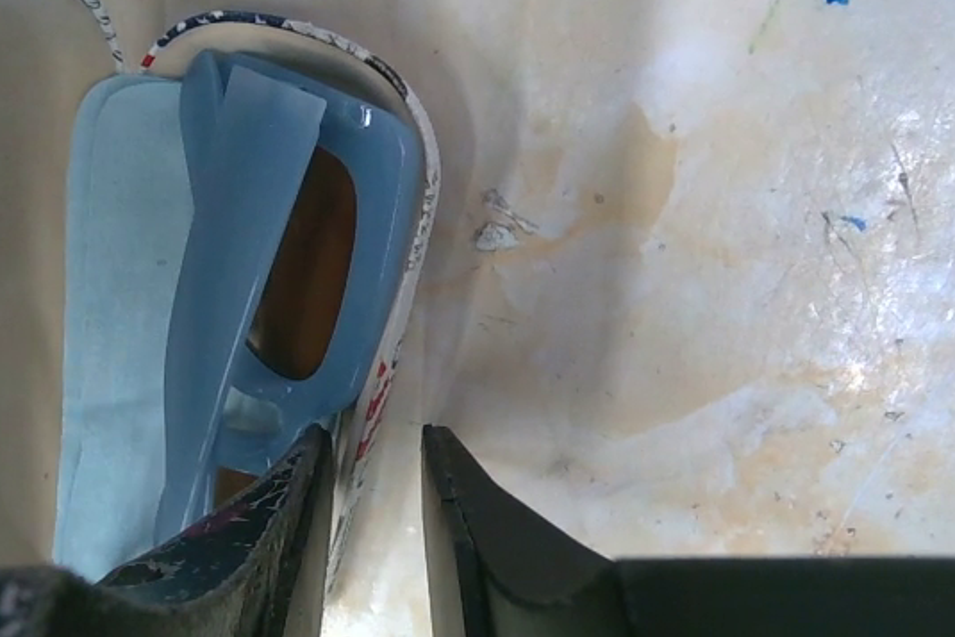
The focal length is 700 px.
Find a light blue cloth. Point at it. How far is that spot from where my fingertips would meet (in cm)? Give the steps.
Where the fingertips would meet: at (380, 438), depth ≈ 14.9 cm
Light blue cloth: at (131, 190), depth ≈ 13.7 cm
Ahead = object depth - fingertip depth = 13.7 - 14.9 = -1.2 cm
Right of the fingertips ≈ -4.9 cm
Down from the fingertips ≈ -5.0 cm
Straight-line distance = √(ahead² + right² + down²) = √((-1.2)² + (-4.9)² + (-5.0)²) = 7.1 cm
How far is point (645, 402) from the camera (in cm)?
13.5
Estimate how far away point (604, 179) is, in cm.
12.3
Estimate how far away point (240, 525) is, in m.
0.090
